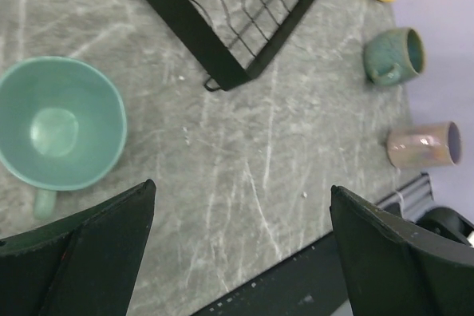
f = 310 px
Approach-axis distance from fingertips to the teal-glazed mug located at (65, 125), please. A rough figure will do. About 4 in.
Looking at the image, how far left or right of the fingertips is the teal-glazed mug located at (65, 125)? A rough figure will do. 6 in to the left.
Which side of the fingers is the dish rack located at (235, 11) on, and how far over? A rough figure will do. 1 in to the left.
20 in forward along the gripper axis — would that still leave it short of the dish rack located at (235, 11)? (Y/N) N.
